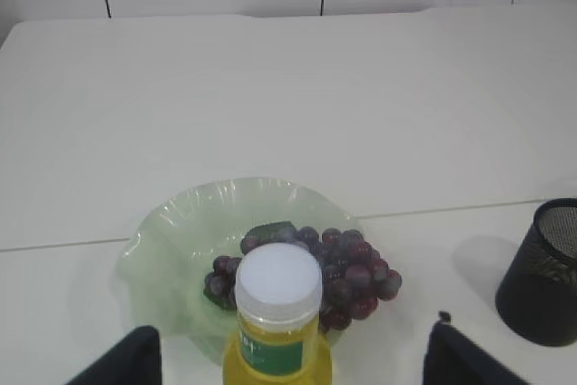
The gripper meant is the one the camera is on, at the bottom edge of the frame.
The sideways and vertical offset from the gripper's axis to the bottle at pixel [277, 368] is 0.7 centimetres to the left and 8.1 centimetres down.
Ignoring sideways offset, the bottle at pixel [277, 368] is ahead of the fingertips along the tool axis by 11.0 centimetres.
